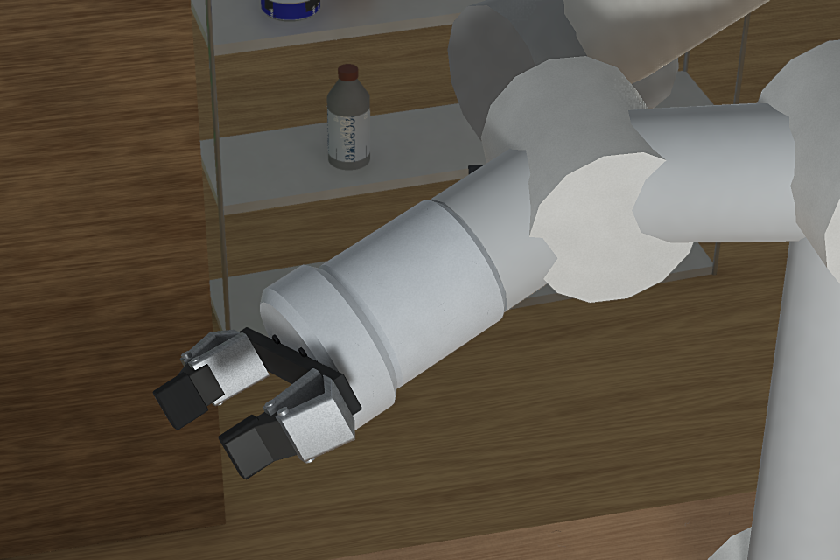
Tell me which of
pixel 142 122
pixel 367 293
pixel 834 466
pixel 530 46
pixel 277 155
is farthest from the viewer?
pixel 277 155

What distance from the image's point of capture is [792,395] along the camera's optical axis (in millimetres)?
837

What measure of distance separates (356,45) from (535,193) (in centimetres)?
296.2

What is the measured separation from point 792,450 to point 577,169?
0.567ft

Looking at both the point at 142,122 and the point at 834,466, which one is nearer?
the point at 834,466

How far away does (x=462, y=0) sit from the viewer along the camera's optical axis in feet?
8.867

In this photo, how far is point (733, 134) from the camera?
2.586 ft

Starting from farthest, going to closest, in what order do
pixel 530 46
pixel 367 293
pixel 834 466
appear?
pixel 530 46
pixel 834 466
pixel 367 293

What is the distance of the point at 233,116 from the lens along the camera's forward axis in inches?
137.75

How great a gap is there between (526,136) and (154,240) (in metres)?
1.515

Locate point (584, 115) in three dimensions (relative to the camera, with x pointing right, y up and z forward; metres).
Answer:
(0.072, 0.073, 0.818)

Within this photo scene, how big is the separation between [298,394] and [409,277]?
0.076 metres

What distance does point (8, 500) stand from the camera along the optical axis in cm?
248.2

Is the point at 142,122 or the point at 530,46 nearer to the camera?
the point at 530,46

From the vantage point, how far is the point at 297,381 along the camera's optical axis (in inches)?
29.66

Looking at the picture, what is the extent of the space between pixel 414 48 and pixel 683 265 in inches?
34.90

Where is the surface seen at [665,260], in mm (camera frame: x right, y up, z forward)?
(110, 9, 831)

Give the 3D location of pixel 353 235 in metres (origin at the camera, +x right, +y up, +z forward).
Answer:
(-0.113, 0.076, 3.185)

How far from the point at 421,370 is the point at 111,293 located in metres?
1.569

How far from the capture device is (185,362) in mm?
849

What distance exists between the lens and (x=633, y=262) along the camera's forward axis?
82.8 centimetres

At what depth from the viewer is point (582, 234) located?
812 millimetres

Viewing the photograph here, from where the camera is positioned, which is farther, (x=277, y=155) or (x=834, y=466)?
(x=277, y=155)
